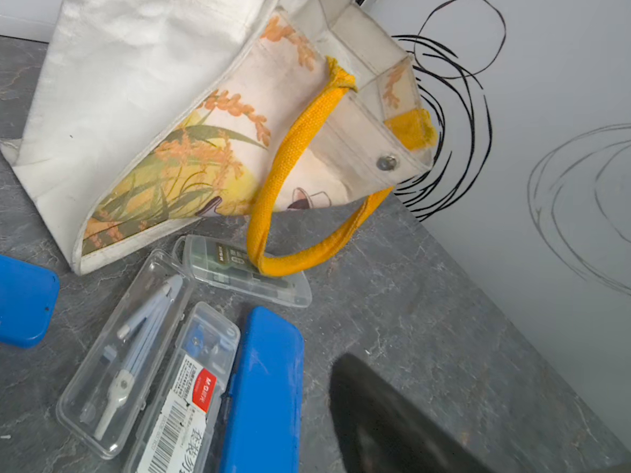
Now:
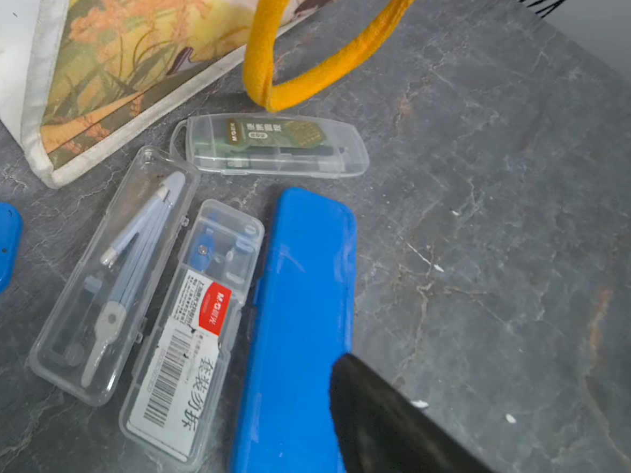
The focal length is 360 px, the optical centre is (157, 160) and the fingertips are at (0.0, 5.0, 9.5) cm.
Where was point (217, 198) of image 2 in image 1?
[206, 302]
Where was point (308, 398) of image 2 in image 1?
out of view
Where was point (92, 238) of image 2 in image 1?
[112, 314]
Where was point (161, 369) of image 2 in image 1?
[163, 432]
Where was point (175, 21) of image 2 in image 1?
[219, 172]
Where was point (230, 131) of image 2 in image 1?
[218, 252]
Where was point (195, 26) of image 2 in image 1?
[229, 182]
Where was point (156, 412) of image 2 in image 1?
[158, 467]
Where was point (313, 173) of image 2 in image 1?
[273, 299]
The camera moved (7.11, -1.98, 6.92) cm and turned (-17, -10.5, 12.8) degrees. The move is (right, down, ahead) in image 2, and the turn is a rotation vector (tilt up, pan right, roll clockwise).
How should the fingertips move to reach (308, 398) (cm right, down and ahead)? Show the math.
In image 1: out of view, so can't triangulate
Depth ≈ 17.8 cm
Right of the camera ≈ 7.5 cm
Down from the camera ≈ 11.0 cm
Offset = (right, down, depth) − fingertips = (7.5, 11.0, 17.8) − (0.0, 5.0, 9.5) = (7.5, 6.0, 8.3) cm
Between the fingers? no
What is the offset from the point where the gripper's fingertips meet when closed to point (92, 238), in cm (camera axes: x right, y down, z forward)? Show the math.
In image 1: (112, 314)
Lens distortion: small
With the camera's turn undone = (112, 314) rotated by (17, 10.5, -12.8) degrees = (200, 198)
Disparity in x = 200 − 92 = 108 px
Pixels from centre = 200 − 157 = 43 px
Depth = (focal length × move right − pixels from centre × move ahead) ÷ disparity = (360 × 7.11 − 43 × 6.92) ÷ 108 = (2559.6 − 297.56) ÷ 108 = 2262.04 ÷ 108 = 20.9 cm
Right of the camera ≈ -3.8 cm
Down from the camera ≈ 4.2 cm
Offset = (right, down, depth) − fingertips = (-3.8, 4.2, 20.9) − (0.0, 5.0, 9.5) = (-3.8, -0.8, 11.4) cm
Between the fingers? no
